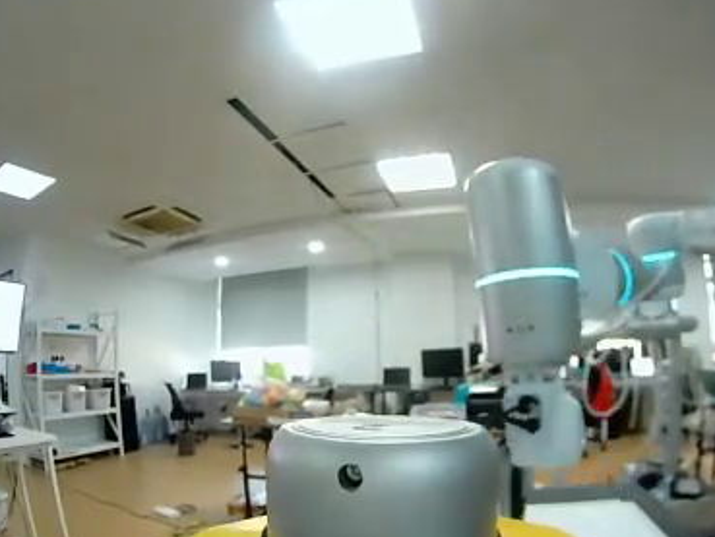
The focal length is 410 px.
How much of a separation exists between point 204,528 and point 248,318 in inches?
152.35

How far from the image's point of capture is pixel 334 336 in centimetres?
546.3

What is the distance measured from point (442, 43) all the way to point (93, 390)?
463.5 centimetres

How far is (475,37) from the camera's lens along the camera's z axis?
6.153 ft

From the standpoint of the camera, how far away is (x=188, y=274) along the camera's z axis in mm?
5750

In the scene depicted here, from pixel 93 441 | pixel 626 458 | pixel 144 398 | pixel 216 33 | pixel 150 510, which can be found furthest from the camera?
pixel 144 398

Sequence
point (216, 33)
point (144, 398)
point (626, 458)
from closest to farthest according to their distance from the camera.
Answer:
point (216, 33) < point (626, 458) < point (144, 398)

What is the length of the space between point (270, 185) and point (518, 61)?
2322 mm

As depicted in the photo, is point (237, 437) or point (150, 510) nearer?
point (150, 510)

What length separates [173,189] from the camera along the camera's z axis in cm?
341.8

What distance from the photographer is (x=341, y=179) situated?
3.579 metres

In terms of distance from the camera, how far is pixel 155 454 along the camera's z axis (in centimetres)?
404.3

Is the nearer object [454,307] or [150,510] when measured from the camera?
[150,510]

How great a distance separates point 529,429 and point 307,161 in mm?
3128

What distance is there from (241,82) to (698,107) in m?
2.948

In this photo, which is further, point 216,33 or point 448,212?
point 448,212

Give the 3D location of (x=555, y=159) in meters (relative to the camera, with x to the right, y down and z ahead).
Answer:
(1.604, -0.970, 3.076)

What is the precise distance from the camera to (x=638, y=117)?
2.271m

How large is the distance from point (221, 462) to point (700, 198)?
5936mm

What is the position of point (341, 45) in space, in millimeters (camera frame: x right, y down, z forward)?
(-97, -1142, 1869)

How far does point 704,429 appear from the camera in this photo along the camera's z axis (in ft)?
5.751

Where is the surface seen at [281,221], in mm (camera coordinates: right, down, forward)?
(-829, -526, 4473)

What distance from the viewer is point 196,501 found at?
2632 millimetres
